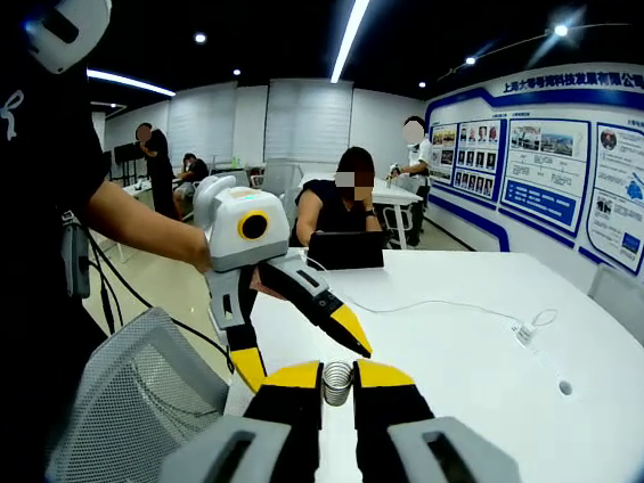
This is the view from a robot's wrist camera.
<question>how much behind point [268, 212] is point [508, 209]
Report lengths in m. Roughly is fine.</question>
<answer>1.9</answer>
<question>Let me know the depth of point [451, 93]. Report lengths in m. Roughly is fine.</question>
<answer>3.0</answer>
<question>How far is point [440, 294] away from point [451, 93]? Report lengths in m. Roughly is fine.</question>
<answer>4.1</answer>
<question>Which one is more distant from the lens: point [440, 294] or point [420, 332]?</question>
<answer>point [440, 294]</answer>
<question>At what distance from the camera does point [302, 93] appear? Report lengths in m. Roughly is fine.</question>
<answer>4.0</answer>
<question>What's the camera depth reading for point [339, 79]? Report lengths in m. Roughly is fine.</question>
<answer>3.9</answer>
